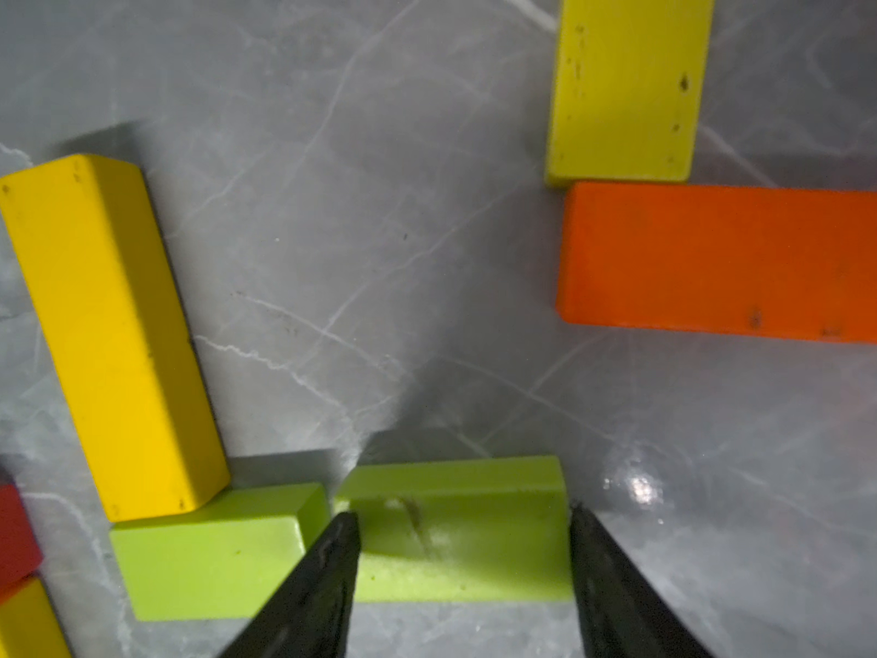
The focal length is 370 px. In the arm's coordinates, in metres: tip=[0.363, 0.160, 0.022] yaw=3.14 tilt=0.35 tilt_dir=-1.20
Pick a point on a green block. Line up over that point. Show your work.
Green block: pixel (457, 570)
Spot straight below the gripper: (449, 533)
Offset right in the image ≈ 0.003 m
Offset up in the image ≈ -0.005 m
Image right, in the arm's axes = (cos(yaw), sin(yaw)) = (cos(3.14), sin(3.14)) = (-1.000, 0.002)
Image up, in the arm's axes = (-sin(yaw), cos(yaw)) = (-0.002, -1.000)
Move = offset right * image right + offset up * image up = 0.003 * (-1.000, 0.002) + (-0.005) * (-0.002, -1.000) = (-0.003, 0.005) m
New position = tip + move = (0.363, 0.160) + (-0.003, 0.005) = (0.360, 0.165) m
Distance to move = sqrt((-0.003)^2 + 0.005^2) = 0.006 m
Lined up before moving (within 0.02 m)? 0.006 < 0.02, so yes
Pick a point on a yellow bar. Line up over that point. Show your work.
Yellow bar: pixel (104, 336)
Spot straight below the gripper: (449, 533)
Offset right in the image ≈ -0.090 m
Offset up in the image ≈ 0.046 m
Image right, in the arm's axes = (cos(yaw), sin(yaw)) = (cos(3.14), sin(3.14)) = (-1.000, 0.002)
Image up, in the arm's axes = (-sin(yaw), cos(yaw)) = (-0.002, -1.000)
Move = offset right * image right + offset up * image up = -0.090 * (-1.000, 0.002) + 0.046 * (-0.002, -1.000) = (0.090, -0.046) m
New position = tip + move = (0.363, 0.160) + (0.090, -0.046) = (0.453, 0.114) m
Distance to move = sqrt(0.090^2 + (-0.046)^2) = 0.101 m
Lined up before moving (within 0.02 m)? 0.101 >= 0.02, so no
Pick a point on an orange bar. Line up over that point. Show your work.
Orange bar: pixel (764, 261)
Spot straight below the gripper: (449, 533)
Offset right in the image ≈ 0.065 m
Offset up in the image ≈ 0.064 m
Image right, in the arm's axes = (cos(yaw), sin(yaw)) = (cos(3.14), sin(3.14)) = (-1.000, 0.002)
Image up, in the arm's axes = (-sin(yaw), cos(yaw)) = (-0.002, -1.000)
Move = offset right * image right + offset up * image up = 0.065 * (-1.000, 0.002) + 0.064 * (-0.002, -1.000) = (-0.065, -0.064) m
New position = tip + move = (0.363, 0.160) + (-0.065, -0.064) = (0.298, 0.096) m
Distance to move = sqrt((-0.065)^2 + (-0.064)^2) = 0.091 m
Lined up before moving (within 0.02 m)? 0.091 >= 0.02, so no
